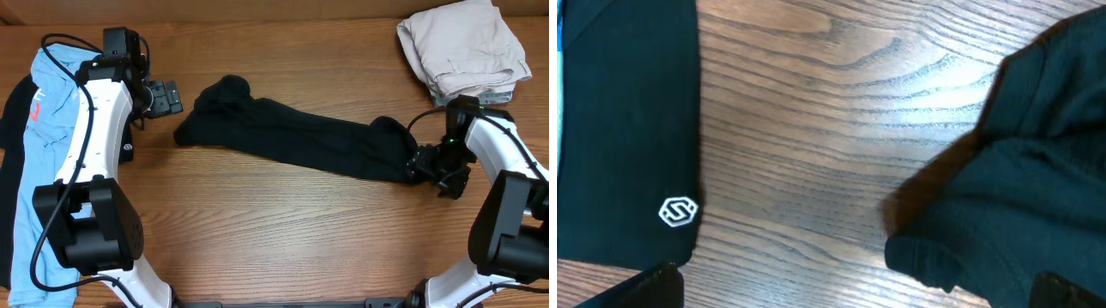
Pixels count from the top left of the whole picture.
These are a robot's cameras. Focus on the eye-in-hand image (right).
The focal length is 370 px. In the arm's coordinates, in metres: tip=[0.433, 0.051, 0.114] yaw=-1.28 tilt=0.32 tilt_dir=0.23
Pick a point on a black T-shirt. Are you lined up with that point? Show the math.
Black T-shirt: pixel (1091, 155)
Going straight down, the gripper lands at: (853, 185)
Error right in the image ≈ 0.126 m
Error up in the image ≈ 0.022 m
Image right, in the arm's axes = (cos(yaw), sin(yaw)) = (cos(-1.28), sin(-1.28)) = (0.287, -0.958)
Image up, in the arm's axes = (-sin(yaw), cos(yaw)) = (0.958, 0.287)
Move = error right · image right + error up · image up = 0.126 · (0.287, -0.958) + 0.022 · (0.958, 0.287) = (0.057, -0.114) m
Target = tip + move = (0.433, 0.051) + (0.057, -0.114) = (0.490, -0.063) m
Distance to move = √(0.057² + (-0.114)²) = 0.127 m
Lined up (within 0.02 m)? 0.127 ≥ 0.02, so no
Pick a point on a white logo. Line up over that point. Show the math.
White logo: pixel (678, 213)
Going straight down, the gripper lands at: (853, 185)
Error right in the image ≈ -0.098 m
Error up in the image ≈ -0.013 m
Image right, in the arm's axes = (cos(yaw), sin(yaw)) = (cos(-1.28), sin(-1.28)) = (0.287, -0.958)
Image up, in the arm's axes = (-sin(yaw), cos(yaw)) = (0.958, 0.287)
Move = error right · image right + error up · image up = -0.098 · (0.287, -0.958) + (-0.013) · (0.958, 0.287) = (-0.041, 0.090) m
Target = tip + move = (0.433, 0.051) + (-0.041, 0.090) = (0.392, 0.141) m
Distance to move = √((-0.041)² + 0.090²) = 0.099 m
Lined up to begin with (within 0.02 m)? 0.099 ≥ 0.02, so no
